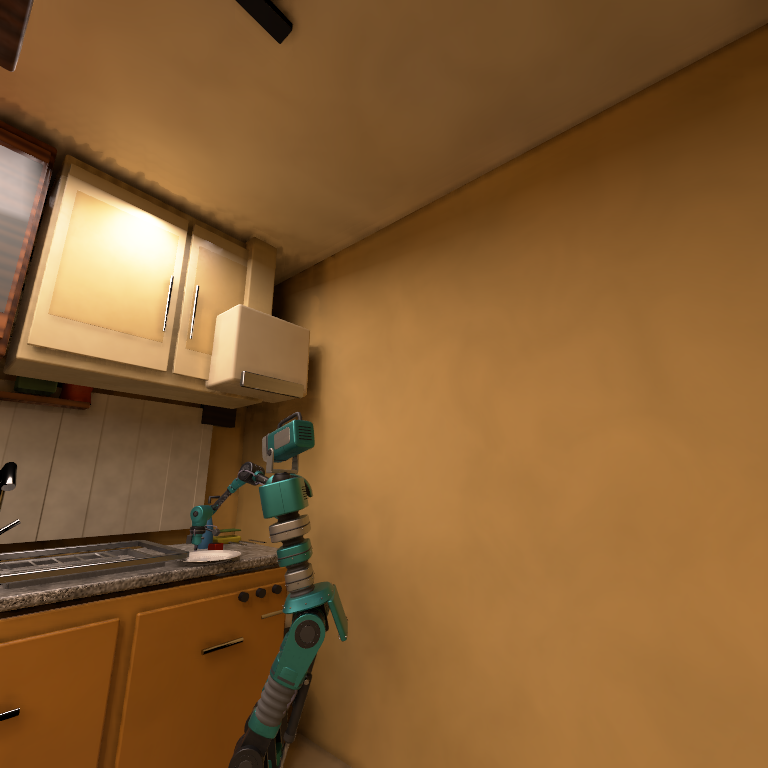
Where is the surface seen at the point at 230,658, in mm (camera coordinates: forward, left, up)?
(1530, 603, -1079)

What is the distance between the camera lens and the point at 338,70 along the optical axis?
142.5 centimetres

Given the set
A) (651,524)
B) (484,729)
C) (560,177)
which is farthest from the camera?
(560,177)

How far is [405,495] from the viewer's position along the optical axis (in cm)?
183.7

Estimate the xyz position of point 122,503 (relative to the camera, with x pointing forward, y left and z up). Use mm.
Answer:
(2123, 1427, -652)

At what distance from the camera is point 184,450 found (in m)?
2.413

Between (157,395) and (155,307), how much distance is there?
521 millimetres

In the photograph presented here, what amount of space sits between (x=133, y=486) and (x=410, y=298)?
1.854m

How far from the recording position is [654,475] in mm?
1236

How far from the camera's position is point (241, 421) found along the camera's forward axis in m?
2.866

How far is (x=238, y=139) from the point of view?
5.627ft

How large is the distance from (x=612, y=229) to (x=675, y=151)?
12.13 inches

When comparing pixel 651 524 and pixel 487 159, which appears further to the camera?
pixel 487 159

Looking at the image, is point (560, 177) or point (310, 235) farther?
point (310, 235)

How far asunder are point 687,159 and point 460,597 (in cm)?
181.1

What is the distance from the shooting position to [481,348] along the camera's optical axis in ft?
5.660

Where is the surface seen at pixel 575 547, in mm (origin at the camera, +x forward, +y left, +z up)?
(1340, -659, -563)

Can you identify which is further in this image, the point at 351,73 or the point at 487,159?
the point at 487,159

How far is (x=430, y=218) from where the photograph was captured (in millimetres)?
2074

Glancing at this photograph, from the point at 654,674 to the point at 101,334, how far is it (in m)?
2.389

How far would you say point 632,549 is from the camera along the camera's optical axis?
1.236m

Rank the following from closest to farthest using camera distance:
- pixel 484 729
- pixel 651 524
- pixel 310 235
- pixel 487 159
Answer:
pixel 651 524 < pixel 484 729 < pixel 487 159 < pixel 310 235

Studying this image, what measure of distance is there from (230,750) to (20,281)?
2.013m
